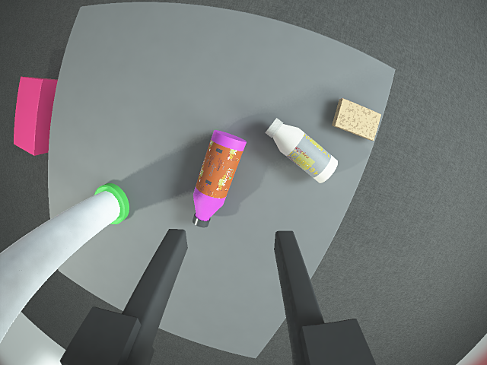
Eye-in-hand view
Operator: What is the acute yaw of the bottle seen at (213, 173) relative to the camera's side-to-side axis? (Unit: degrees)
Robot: 69°
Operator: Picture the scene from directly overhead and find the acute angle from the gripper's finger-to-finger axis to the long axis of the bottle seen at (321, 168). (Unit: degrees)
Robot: 36°
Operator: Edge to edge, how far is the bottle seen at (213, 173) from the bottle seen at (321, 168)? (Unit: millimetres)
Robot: 32 mm
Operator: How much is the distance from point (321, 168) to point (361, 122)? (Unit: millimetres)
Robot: 108 mm
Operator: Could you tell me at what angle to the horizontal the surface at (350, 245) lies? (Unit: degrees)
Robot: 0°
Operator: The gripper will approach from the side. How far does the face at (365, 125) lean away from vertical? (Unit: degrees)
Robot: 90°
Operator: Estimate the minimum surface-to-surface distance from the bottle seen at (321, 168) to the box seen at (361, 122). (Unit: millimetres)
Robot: 41 mm
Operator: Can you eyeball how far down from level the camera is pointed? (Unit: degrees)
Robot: 74°
